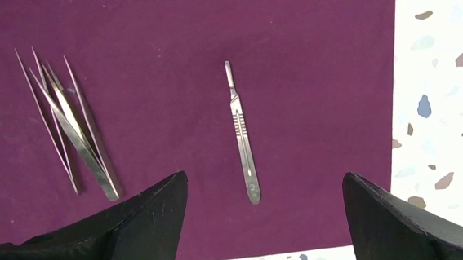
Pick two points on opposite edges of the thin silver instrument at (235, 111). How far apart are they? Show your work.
Physical size ≈ 13.6 cm
Edge pixels: (225, 62), (256, 204)
Apparent size = √((256 - 225)² + (204 - 62)²) = 145 px
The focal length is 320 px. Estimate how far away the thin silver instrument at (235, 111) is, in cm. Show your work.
Distance = focal length × physical size / apparent size = 320 × 13.6 / 145 = 30.0 cm
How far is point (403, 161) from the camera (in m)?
0.303
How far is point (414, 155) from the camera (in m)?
0.301
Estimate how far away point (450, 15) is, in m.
0.259
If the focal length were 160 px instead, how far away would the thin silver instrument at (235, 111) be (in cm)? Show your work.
Distance = focal length × physical size / apparent size = 160 × 13.6 / 145 = 15.0 cm
